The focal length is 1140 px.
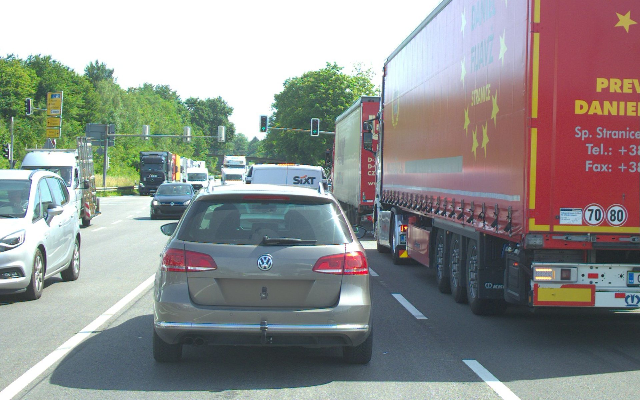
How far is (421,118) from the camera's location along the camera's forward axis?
726 inches

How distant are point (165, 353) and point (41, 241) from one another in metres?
5.70

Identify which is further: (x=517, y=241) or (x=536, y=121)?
(x=517, y=241)

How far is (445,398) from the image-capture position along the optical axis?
26.5ft

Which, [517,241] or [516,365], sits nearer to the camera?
[516,365]

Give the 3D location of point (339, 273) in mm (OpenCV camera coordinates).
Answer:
(158, 571, 8498)

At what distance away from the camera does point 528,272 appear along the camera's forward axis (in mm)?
10371

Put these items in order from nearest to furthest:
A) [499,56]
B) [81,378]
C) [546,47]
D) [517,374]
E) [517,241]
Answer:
[81,378] → [517,374] → [546,47] → [517,241] → [499,56]

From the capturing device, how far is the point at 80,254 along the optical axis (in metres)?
16.3

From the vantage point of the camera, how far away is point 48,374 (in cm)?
876

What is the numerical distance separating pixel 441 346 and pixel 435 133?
22.6 ft

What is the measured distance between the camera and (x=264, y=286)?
8466mm

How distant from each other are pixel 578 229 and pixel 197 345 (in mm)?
3508

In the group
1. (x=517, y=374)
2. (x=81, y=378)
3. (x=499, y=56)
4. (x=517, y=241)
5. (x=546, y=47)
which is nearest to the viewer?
(x=81, y=378)

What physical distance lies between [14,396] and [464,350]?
4.20 metres

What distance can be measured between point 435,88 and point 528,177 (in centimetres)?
702

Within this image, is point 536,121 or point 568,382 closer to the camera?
point 568,382

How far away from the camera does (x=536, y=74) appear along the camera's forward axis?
10092 mm

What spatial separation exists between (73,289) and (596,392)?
9004 millimetres

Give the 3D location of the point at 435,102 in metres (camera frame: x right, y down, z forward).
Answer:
(1.76, -1.38, 17.12)

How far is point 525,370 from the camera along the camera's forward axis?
9.41 meters

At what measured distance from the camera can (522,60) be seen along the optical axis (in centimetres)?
1065

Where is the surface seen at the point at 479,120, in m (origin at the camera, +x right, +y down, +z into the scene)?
(1.87, -0.86, 13.18)
